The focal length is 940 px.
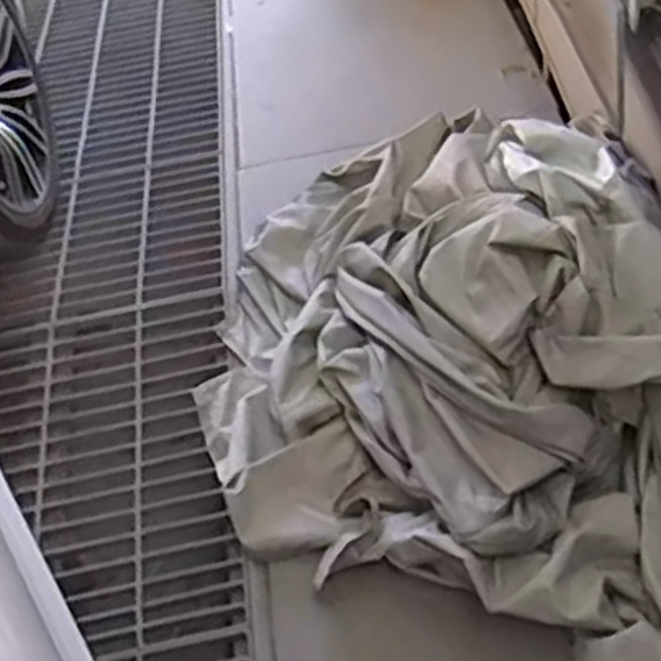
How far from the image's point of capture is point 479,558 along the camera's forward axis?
1.40 m

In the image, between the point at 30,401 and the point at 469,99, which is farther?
the point at 469,99

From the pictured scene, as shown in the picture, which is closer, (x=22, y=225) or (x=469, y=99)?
(x=22, y=225)

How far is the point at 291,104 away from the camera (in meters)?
2.37

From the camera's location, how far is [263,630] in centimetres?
154.2

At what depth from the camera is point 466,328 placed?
1.51m

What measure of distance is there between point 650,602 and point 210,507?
73.9cm

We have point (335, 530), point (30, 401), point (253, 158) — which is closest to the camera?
point (335, 530)

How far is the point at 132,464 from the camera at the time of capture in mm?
1835

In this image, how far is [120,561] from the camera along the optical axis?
1.81 m

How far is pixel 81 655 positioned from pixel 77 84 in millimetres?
1715

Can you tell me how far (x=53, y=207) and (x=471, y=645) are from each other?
4.447 feet

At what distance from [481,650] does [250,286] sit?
0.83 m

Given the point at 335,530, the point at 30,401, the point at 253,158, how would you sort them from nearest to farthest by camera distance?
the point at 335,530, the point at 30,401, the point at 253,158

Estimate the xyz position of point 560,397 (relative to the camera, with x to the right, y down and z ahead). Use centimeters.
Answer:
(36.5, 10.5, 147.1)

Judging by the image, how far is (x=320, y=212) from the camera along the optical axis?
6.486 ft

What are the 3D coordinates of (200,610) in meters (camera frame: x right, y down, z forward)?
(-0.204, 0.451, 1.599)

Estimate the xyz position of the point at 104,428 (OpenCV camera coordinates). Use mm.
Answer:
(-428, 184, 1885)

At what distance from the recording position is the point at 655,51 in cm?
134.1

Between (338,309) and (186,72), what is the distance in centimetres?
114.2

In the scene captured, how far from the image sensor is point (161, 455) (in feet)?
5.87

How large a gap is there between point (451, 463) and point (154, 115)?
135.3cm

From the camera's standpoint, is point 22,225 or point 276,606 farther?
point 22,225
